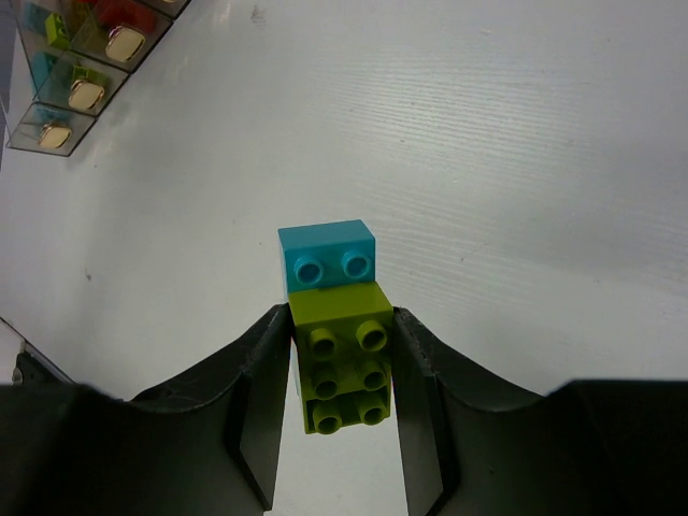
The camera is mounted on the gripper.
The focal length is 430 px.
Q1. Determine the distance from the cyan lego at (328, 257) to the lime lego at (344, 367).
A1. 3.6 centimetres

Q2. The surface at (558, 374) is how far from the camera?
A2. 24.0 centimetres

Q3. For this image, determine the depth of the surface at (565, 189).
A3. 23.7 centimetres

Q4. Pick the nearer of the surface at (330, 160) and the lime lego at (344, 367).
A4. the lime lego at (344, 367)

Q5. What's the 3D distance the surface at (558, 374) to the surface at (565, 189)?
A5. 10.5 centimetres

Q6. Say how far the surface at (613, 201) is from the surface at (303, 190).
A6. 20.8 centimetres

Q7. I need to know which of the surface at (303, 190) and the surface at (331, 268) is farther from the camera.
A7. the surface at (303, 190)

